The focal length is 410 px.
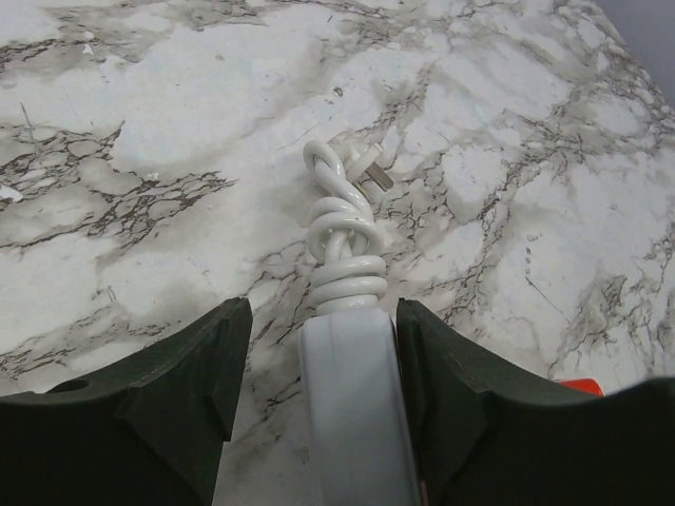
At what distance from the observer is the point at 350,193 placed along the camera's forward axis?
0.554ft

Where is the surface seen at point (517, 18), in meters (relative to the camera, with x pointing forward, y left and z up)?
(0.410, -0.177, 0.240)

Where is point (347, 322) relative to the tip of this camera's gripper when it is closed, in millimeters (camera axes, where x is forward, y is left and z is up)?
(-19, -9, -1)

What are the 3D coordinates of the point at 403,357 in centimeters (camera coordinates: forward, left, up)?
(13.5, -2.0, -3.2)

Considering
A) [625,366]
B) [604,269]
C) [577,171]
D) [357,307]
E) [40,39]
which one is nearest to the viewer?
[357,307]

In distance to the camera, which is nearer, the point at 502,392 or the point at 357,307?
the point at 502,392

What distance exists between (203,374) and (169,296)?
81mm

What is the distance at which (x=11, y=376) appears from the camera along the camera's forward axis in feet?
0.478

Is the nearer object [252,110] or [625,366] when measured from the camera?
[252,110]

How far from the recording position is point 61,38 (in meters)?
0.200

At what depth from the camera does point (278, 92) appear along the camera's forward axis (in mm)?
245

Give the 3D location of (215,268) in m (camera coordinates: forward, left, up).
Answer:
(0.191, 0.058, -0.005)

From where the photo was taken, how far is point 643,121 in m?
0.447

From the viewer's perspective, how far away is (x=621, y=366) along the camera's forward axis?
28.5cm

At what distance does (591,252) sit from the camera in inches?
12.51

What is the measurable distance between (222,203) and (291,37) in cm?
13.5

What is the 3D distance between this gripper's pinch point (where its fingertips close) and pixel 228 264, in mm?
67

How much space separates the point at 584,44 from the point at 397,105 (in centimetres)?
31.9

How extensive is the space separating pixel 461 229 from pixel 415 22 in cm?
18.4

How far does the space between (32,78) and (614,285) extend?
38.9 cm

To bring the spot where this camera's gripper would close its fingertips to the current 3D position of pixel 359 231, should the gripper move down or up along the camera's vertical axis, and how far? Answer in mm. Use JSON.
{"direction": "up", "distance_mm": 29}

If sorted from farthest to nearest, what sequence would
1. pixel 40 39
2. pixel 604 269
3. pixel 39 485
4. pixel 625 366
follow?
pixel 604 269 → pixel 625 366 → pixel 40 39 → pixel 39 485

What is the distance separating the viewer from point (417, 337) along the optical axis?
0.398 ft

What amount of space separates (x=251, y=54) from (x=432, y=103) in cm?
13.4

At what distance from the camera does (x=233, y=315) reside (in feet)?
0.453

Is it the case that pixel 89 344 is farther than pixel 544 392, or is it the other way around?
pixel 89 344

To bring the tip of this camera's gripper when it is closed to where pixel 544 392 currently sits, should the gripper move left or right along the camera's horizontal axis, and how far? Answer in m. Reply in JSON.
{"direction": "right", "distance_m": 0.042}
